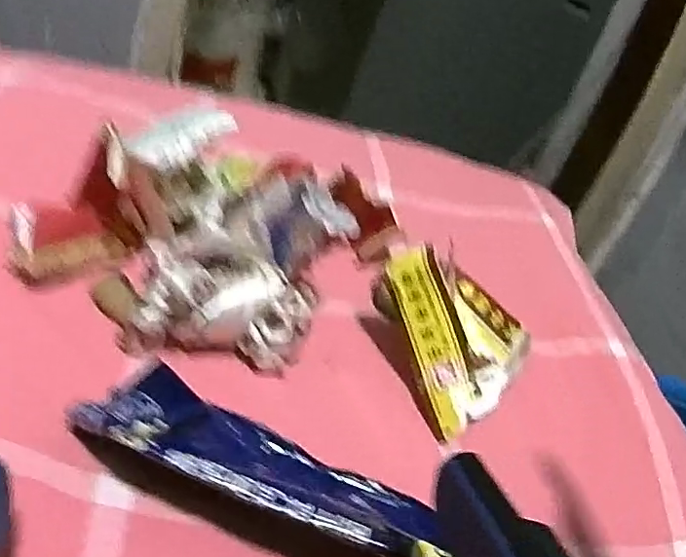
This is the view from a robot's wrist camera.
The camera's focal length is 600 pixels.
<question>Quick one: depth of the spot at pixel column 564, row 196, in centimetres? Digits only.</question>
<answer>98.3</answer>
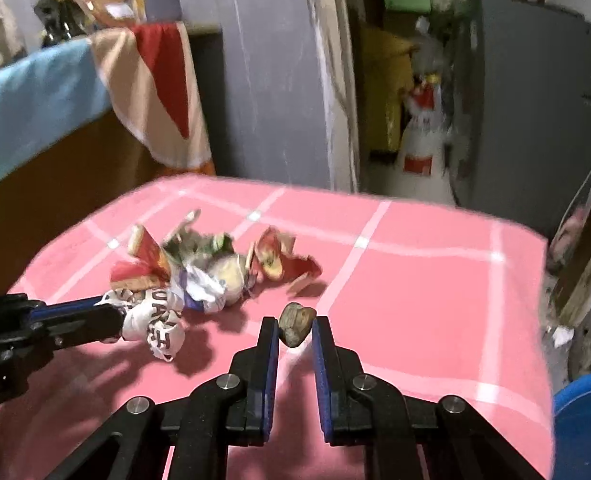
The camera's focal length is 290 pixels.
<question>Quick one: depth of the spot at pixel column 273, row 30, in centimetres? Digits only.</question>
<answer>47.1</answer>
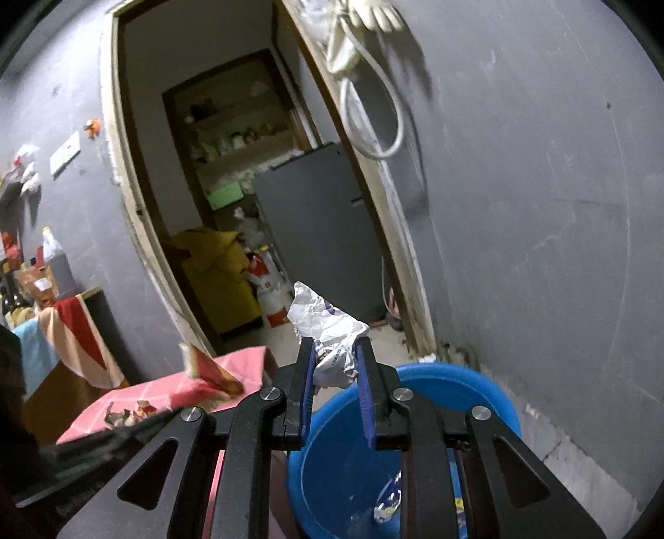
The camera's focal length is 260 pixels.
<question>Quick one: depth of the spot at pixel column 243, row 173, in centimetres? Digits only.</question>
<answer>179.0</answer>
